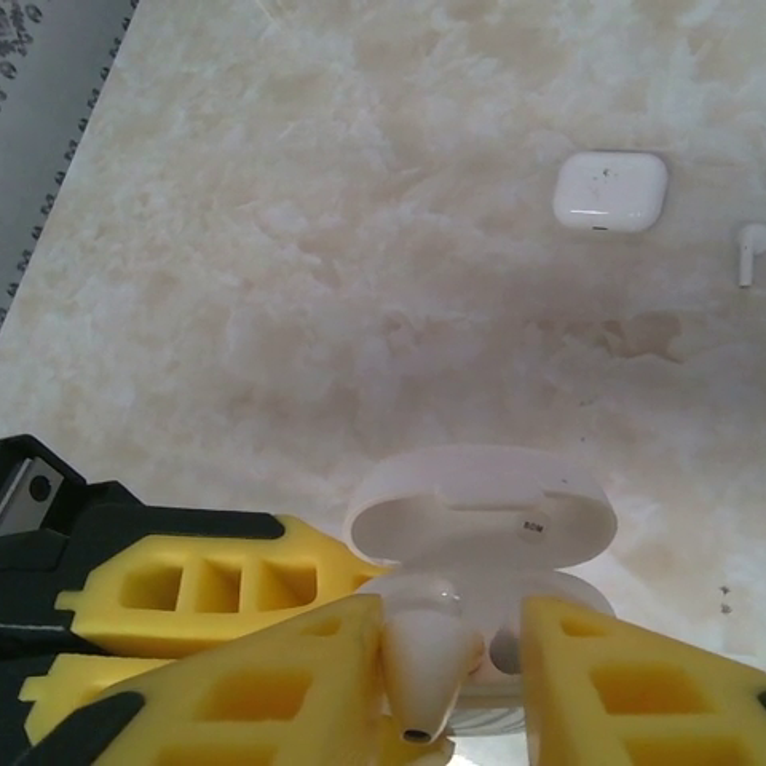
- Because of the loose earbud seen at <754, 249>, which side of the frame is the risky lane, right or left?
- right
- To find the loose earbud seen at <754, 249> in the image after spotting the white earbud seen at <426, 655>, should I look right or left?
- right
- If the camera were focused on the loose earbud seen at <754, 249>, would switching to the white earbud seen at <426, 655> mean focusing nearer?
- yes
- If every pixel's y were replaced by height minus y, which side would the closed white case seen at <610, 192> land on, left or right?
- right
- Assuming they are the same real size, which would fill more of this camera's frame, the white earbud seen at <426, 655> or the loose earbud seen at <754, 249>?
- the white earbud
